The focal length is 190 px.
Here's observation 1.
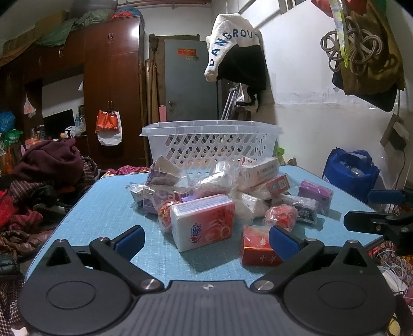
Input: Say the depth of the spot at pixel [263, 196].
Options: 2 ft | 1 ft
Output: 1 ft
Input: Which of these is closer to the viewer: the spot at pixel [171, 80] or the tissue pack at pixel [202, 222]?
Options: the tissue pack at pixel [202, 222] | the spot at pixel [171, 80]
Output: the tissue pack at pixel [202, 222]
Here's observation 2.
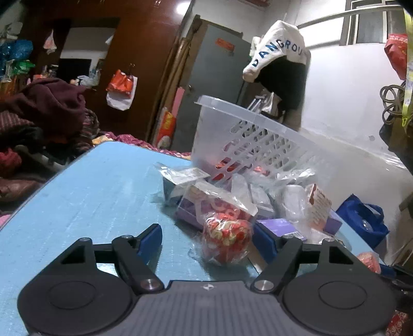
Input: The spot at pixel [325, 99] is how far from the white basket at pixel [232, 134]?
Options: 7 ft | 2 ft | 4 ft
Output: 4 ft
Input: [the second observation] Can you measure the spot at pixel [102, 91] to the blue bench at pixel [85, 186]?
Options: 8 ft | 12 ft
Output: 8 ft
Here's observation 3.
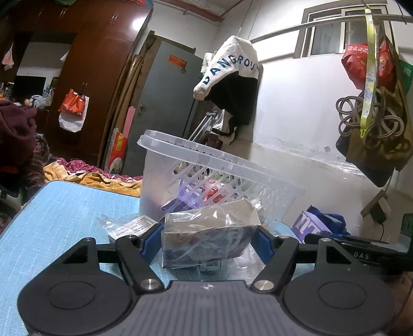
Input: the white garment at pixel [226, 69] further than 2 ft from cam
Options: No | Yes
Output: Yes
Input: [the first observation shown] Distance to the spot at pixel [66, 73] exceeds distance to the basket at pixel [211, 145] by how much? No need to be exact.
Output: 5 ft
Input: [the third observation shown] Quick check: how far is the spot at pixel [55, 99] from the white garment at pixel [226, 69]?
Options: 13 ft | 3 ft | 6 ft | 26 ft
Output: 6 ft
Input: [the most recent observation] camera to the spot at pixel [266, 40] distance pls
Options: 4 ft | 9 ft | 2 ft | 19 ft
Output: 4 ft
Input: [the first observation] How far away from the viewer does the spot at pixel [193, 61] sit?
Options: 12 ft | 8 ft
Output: 8 ft
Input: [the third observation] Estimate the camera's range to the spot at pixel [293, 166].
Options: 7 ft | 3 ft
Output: 3 ft
